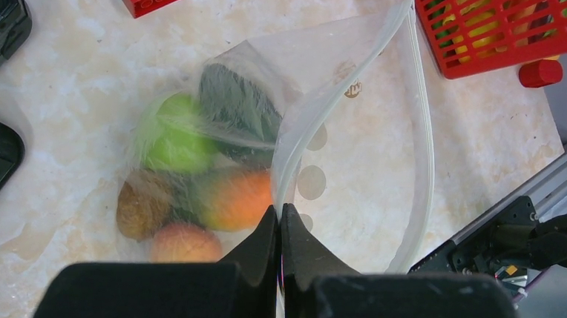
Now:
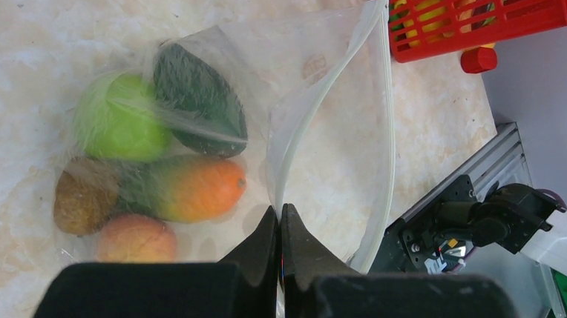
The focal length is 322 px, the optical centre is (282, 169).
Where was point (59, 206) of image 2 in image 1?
[120, 212]
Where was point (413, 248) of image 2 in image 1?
[464, 272]
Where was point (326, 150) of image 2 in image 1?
[371, 167]
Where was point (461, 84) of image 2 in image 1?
[519, 100]
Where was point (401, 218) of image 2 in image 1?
[451, 240]
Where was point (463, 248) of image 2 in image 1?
[525, 277]
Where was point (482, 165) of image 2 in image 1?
[547, 186]
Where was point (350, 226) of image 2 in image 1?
[395, 246]
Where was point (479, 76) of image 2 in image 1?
[541, 91]
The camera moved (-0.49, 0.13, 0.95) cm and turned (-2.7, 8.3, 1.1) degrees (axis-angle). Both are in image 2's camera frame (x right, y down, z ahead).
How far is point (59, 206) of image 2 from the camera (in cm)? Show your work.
Same point in image 1: (120, 212)
Lens distortion: small
Without the rotation = (120, 212) rotated by (2.7, -8.3, -1.1) degrees = (58, 204)
Disparity in y = 204 - 206 = -2 px, too small to triangulate
Depth ≈ 25.1 cm
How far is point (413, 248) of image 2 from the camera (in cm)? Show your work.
Same point in image 1: (464, 272)
Lens distortion: small
Without the rotation = (464, 272) rotated by (2.7, -8.3, -1.1) degrees = (406, 246)
Disparity in x = 406 - 413 = -7 px, too small to triangulate
Depth ≈ 49.7 cm
